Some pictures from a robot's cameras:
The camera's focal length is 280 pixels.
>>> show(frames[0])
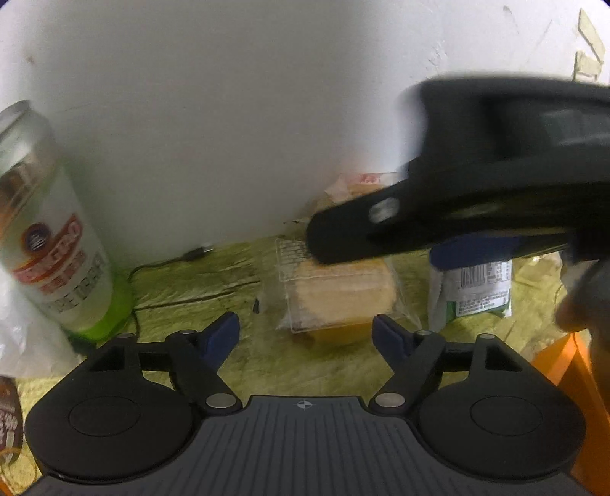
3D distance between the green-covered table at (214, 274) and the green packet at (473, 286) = 7.7 in
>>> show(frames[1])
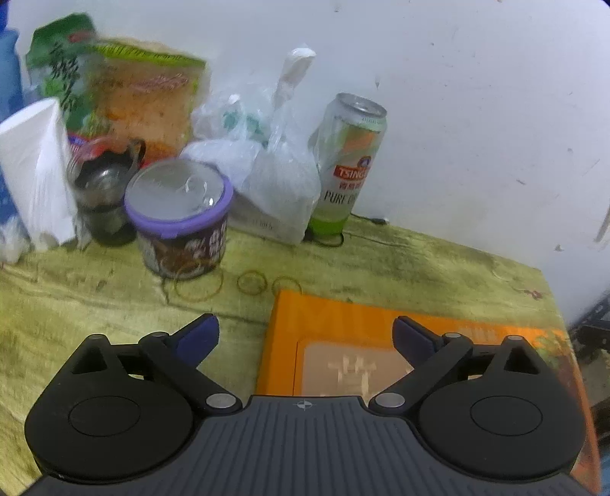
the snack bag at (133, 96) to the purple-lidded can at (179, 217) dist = 8.0 in
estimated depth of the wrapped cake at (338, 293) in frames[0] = 6.8 in
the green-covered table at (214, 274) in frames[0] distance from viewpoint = 8.4 in
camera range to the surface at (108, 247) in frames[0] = 8.2 in
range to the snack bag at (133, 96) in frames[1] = 10.4 in
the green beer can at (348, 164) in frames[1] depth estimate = 10.5 in
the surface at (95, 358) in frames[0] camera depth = 2.8 in
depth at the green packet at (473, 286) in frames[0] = 7.3 in
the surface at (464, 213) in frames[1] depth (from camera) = 14.7 in
